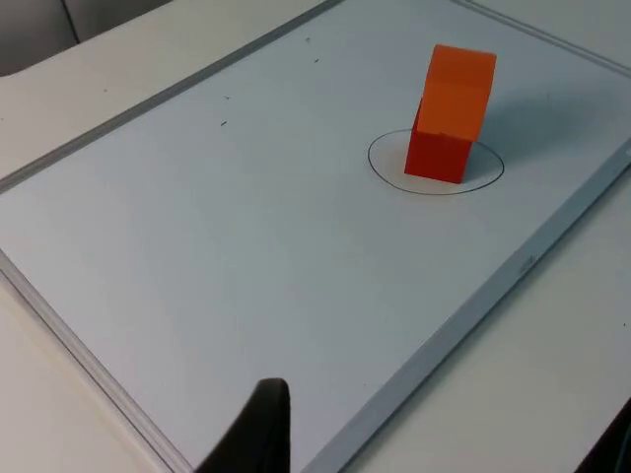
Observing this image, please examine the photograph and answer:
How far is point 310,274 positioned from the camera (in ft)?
1.560

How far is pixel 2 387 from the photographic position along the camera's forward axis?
0.425 metres

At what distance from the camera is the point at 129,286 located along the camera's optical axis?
47.5cm

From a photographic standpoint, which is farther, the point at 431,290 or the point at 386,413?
the point at 431,290

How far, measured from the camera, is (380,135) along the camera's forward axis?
0.577 metres

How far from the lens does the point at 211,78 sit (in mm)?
646

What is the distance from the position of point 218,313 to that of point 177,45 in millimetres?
380

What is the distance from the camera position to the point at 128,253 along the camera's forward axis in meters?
0.496

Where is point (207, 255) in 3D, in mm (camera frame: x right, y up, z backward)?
(-91, -7, -491)

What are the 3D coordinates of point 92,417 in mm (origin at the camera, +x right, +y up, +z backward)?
(-152, -114, -409)

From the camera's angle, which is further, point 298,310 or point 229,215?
point 229,215

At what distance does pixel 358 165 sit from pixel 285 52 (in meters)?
0.199

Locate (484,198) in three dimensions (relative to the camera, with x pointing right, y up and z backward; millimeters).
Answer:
(142, 42, -522)

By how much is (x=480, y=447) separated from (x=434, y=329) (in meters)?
0.088

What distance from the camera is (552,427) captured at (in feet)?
1.302

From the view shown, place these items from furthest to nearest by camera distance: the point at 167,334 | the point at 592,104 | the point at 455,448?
the point at 592,104
the point at 167,334
the point at 455,448

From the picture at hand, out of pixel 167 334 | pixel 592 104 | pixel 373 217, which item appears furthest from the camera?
pixel 592 104

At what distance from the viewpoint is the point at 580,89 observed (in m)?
0.616

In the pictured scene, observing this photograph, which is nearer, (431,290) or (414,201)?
(431,290)

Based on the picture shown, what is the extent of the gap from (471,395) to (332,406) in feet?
0.310

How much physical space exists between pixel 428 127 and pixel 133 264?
10.35 inches

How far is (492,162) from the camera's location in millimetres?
550

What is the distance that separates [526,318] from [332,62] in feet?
1.164
